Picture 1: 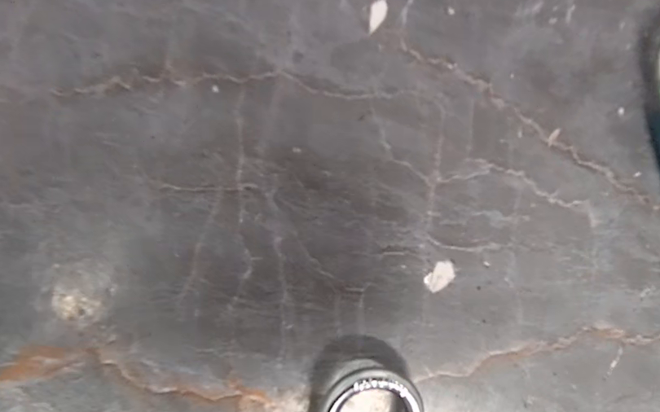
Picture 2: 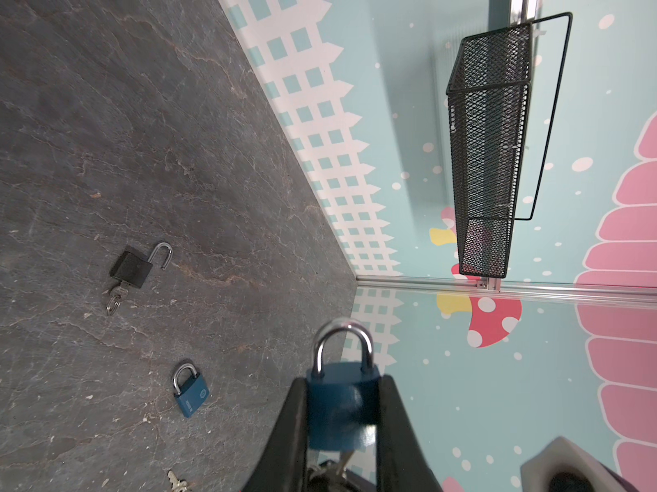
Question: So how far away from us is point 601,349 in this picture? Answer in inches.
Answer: The camera is 25.9 inches from point 601,349.

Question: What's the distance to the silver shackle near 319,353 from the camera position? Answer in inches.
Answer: Somewhere near 3.6 inches.

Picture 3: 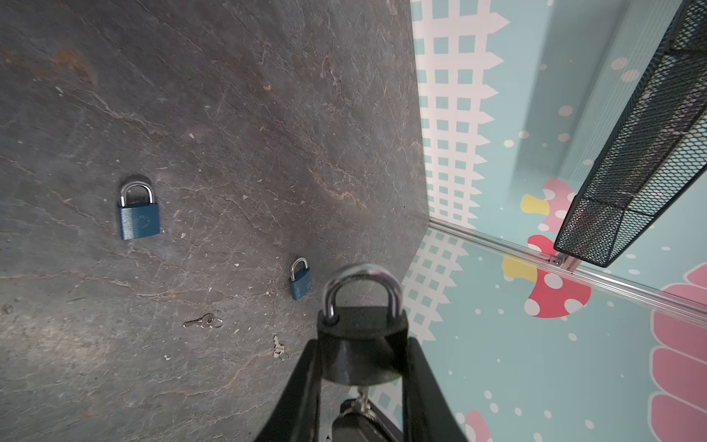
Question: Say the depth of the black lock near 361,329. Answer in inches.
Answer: 3.3 inches or so.

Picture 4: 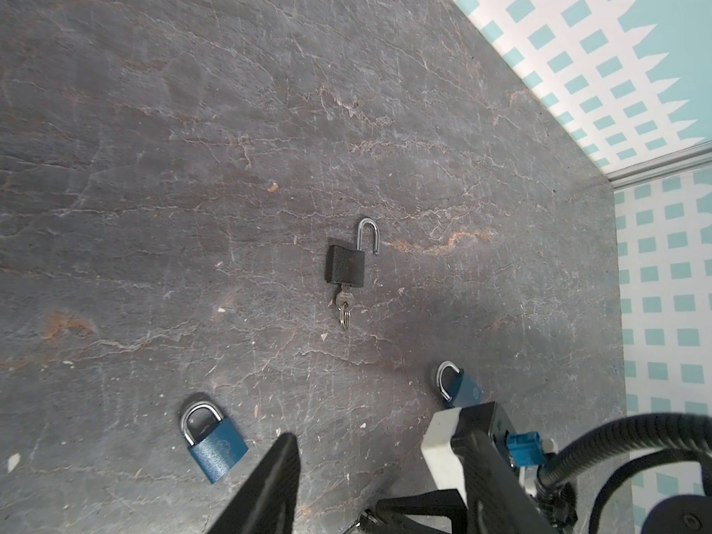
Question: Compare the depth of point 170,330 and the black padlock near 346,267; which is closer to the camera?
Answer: Closer: point 170,330

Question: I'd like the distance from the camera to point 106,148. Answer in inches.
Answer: I'd estimate 8.0 inches.

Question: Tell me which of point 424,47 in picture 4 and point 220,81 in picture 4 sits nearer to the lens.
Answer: Point 220,81 in picture 4 is in front.

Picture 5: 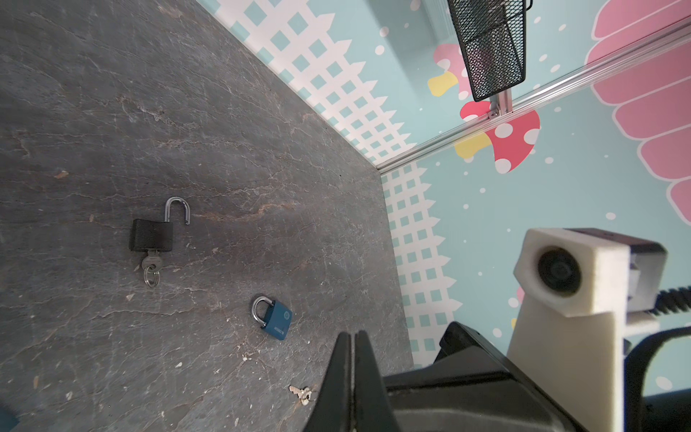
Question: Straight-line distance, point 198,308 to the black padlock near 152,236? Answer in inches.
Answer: 3.4 inches or so.

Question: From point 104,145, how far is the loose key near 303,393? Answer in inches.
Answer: Straight line: 14.2 inches.

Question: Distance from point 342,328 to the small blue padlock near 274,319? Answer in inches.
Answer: It's about 6.9 inches.

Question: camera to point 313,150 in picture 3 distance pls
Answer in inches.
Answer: The depth is 13.4 inches.

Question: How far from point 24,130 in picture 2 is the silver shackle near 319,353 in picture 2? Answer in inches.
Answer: approx 12.7 inches

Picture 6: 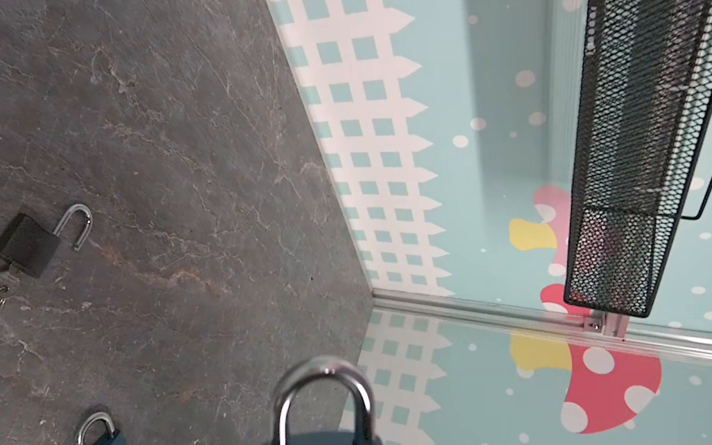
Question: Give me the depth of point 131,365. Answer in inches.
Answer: The depth is 14.9 inches.

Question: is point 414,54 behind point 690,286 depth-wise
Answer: No

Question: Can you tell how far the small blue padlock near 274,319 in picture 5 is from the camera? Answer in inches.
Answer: Maybe 12.6 inches.

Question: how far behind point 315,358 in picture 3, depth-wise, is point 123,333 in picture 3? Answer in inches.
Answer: Looks like 5.3 inches.

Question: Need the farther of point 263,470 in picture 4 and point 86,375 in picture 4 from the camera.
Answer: Point 86,375 in picture 4 is further away.

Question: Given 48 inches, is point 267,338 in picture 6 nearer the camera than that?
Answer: Yes

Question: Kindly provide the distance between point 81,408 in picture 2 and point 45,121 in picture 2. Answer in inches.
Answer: Best guess: 10.0 inches.

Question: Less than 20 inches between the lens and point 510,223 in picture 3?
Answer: No

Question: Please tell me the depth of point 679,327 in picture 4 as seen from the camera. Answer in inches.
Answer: The depth is 23.4 inches.

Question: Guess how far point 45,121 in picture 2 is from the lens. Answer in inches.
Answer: 9.9 inches or so.

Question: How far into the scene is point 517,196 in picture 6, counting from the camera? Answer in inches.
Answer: Its depth is about 28.4 inches.

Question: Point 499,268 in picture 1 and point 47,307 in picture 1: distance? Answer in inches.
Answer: Around 4.2 inches.

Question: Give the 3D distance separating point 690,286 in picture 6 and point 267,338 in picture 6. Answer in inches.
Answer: 25.3 inches or so.

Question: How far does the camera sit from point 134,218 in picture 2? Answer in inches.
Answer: That's 12.6 inches.

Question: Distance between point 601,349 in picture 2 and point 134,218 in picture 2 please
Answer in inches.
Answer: About 39.1 inches.

